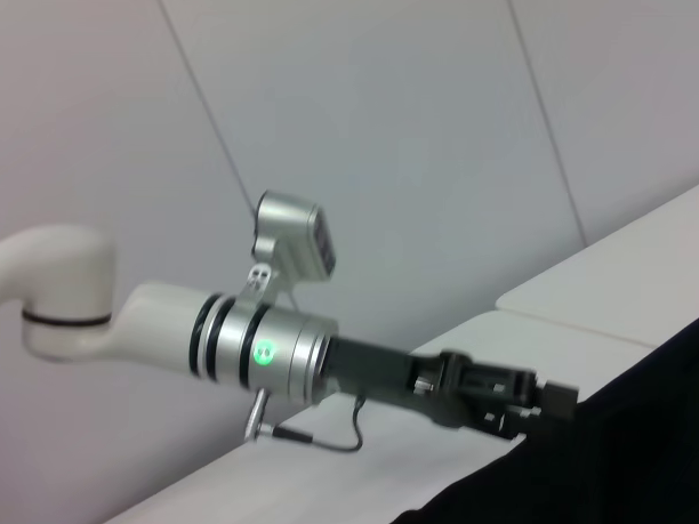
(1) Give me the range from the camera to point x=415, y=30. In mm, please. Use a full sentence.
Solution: Measured from the camera, point x=415, y=30 is 809 millimeters away.
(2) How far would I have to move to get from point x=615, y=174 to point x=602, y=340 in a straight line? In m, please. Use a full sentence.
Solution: Point x=615, y=174 and point x=602, y=340 are 0.356 meters apart.
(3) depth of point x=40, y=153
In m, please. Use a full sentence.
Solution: From the viewpoint of this photo, point x=40, y=153 is 0.711 meters away.
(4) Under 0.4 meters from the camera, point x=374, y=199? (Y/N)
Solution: N.
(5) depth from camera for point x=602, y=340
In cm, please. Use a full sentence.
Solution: The distance from the camera to point x=602, y=340 is 64.9 centimeters.
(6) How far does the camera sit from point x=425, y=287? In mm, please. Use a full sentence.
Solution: The distance from the camera to point x=425, y=287 is 875 millimeters.
